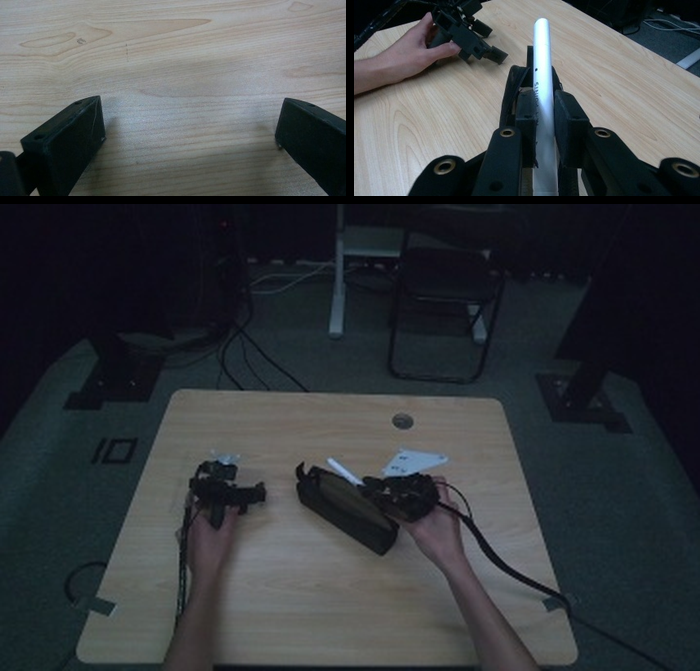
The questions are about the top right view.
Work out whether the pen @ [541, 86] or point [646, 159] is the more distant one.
Farther: point [646, 159]
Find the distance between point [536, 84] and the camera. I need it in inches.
I'd estimate 4.5 in.
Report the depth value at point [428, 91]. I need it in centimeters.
The camera is 29.2 cm from point [428, 91].
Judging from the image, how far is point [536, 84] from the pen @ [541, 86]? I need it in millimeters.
Just about 6 mm.
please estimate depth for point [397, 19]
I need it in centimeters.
43.1 cm or so.
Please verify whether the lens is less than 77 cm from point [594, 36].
Yes
